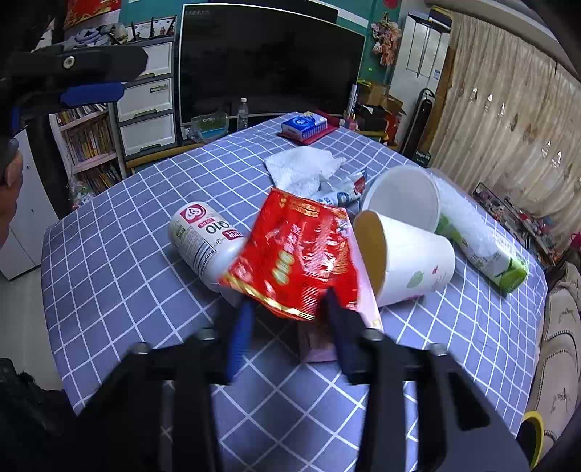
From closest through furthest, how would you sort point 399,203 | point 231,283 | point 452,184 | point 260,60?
1. point 231,283
2. point 399,203
3. point 260,60
4. point 452,184

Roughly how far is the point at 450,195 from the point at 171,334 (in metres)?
0.301

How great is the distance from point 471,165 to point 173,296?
285.5 centimetres

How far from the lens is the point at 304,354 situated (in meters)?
0.128

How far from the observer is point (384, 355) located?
0.063 metres

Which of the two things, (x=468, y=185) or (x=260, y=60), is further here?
(x=468, y=185)

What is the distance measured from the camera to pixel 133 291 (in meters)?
0.150

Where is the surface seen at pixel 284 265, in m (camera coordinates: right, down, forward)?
(-0.002, 0.014, 0.118)

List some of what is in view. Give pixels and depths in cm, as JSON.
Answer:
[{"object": "red wrapper", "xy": [293, 255], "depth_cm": 12.2}]

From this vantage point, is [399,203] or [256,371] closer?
[256,371]

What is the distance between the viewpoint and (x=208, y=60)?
0.967 meters

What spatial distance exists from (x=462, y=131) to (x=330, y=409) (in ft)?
9.424

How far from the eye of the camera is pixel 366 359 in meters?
0.067

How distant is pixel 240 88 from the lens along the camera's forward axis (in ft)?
4.026

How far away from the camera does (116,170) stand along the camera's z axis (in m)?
1.035

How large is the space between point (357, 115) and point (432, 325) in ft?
6.507

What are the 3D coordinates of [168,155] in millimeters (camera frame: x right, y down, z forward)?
(-681, -467, 1066)

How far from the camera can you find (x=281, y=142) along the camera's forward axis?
0.371m
